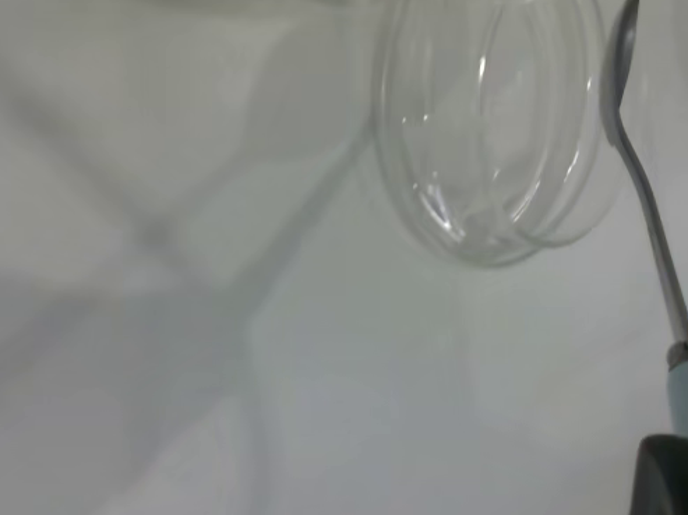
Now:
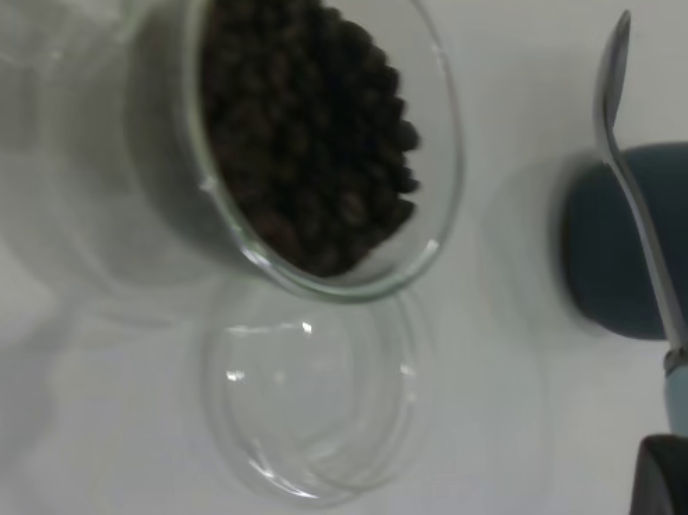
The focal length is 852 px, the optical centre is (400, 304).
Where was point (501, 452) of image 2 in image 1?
[668, 229]
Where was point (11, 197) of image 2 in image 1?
out of view
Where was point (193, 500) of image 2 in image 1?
[366, 240]
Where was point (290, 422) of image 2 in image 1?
[470, 159]
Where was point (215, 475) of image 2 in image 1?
[390, 212]
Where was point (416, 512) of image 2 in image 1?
[582, 286]
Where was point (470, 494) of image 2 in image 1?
[634, 273]
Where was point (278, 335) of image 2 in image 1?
[465, 44]
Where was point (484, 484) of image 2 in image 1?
[648, 264]
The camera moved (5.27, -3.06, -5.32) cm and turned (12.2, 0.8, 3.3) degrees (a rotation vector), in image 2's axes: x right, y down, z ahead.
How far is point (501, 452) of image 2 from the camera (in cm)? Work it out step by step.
In image 1: (668, 229)
Lens distortion: small
With the camera's turn undone = (668, 229) rotated by (-12.2, -0.8, -3.3) degrees = (656, 396)
Shift in x = 656 − 501 = 155 px
Pixels from centre = 656 − 400 = 256 px
Depth = (focal length × move right − pixels from centre × move ahead) ÷ shift = (852 × 5.27 − 256 × (-5.32)) ÷ 155 = (4490.04 − (-1361.92)) ÷ 155 = 5851.96 ÷ 155 = 37.8 cm
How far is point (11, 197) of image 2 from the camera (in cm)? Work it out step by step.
In image 1: out of view, so can't triangulate
Depth by eye ≈ 22.6 cm
